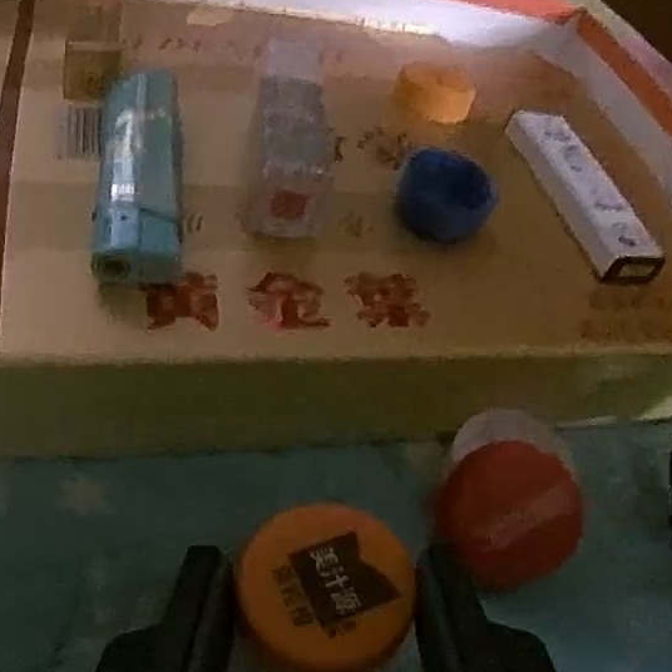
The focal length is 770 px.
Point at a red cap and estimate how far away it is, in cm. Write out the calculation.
Position in the image: (513, 515)
Opposite edges: (435, 527), (574, 469)
Size in pixels = sqrt((574 - 435)**2 + (527 - 469)**2) = 151 px
Real size ~ 3.1 cm
Depth = focal length * real size / size in pixels = 770 * 3.1 / 151 = 15.8 cm
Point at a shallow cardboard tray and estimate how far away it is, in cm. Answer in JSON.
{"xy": [312, 409], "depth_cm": 15.9}
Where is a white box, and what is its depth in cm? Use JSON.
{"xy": [588, 196], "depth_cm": 24.9}
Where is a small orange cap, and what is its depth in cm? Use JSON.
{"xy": [434, 92], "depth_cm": 26.8}
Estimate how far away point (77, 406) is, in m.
0.14
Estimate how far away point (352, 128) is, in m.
0.26
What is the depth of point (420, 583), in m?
0.11
